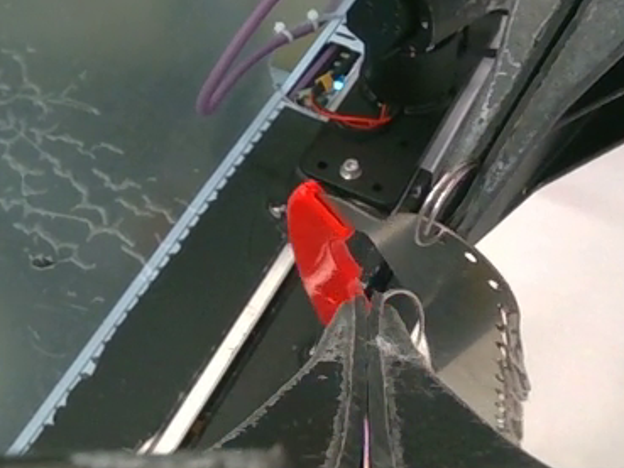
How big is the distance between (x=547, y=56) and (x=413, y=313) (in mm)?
65

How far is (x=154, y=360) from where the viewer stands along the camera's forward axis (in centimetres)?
42.6

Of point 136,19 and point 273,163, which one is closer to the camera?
point 273,163

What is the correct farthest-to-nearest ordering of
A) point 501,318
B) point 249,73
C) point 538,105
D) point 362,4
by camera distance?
point 249,73, point 362,4, point 501,318, point 538,105

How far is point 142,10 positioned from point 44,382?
0.979ft

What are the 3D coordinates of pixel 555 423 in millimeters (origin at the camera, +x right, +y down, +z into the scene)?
(135, 105, 393)

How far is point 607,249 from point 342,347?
37.7 cm

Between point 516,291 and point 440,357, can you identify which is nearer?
point 440,357

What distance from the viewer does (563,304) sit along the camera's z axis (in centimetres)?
42.8

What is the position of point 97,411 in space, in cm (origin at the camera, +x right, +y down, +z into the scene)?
(-11.7, 9.8, 41.3)

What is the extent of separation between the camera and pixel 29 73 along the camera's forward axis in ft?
1.799

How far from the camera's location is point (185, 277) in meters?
0.453

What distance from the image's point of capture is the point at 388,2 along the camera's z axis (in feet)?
1.304

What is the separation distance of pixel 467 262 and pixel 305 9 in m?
0.439

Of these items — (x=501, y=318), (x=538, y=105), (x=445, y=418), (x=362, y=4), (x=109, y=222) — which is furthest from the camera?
(x=109, y=222)

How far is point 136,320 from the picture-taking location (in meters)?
0.440

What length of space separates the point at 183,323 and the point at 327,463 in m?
0.375

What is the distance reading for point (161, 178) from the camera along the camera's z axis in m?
0.492

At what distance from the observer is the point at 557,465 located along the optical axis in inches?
15.00

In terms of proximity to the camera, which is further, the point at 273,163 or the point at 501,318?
the point at 273,163

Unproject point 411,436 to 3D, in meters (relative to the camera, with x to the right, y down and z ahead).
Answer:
(0.011, 0.023, 0.082)

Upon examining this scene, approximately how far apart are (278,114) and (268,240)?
103 mm

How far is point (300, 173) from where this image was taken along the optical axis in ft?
1.591
